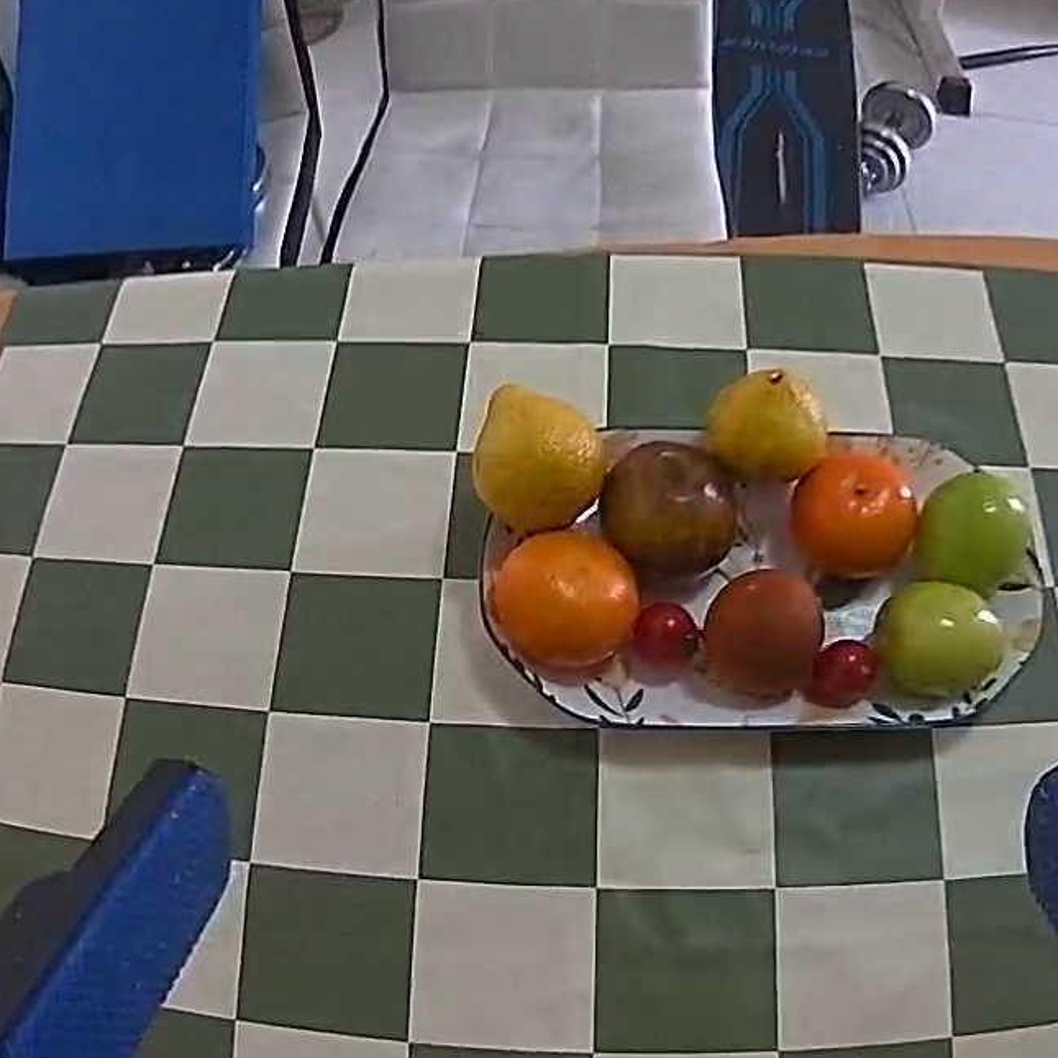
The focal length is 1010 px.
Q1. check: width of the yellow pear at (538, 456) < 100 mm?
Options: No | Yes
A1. Yes

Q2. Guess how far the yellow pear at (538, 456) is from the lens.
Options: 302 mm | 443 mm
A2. 443 mm

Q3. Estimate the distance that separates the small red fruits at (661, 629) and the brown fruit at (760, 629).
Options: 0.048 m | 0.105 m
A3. 0.048 m

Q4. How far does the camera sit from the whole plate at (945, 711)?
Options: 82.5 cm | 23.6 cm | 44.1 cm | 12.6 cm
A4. 44.1 cm

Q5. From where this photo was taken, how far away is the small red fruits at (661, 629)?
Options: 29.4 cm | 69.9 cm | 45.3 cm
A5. 45.3 cm

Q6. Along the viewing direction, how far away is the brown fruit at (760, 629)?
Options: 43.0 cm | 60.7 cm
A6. 43.0 cm

